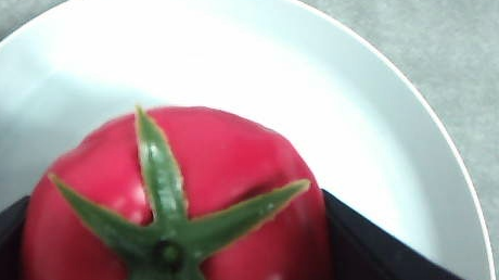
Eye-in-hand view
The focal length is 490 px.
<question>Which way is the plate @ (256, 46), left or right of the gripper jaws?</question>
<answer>Right for the plate @ (256, 46).</answer>
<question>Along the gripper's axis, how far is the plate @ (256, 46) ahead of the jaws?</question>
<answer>Roughly 3.2 in ahead of the tips.</answer>
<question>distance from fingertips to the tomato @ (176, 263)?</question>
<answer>Around 0.8 in to the tomato @ (176, 263).</answer>
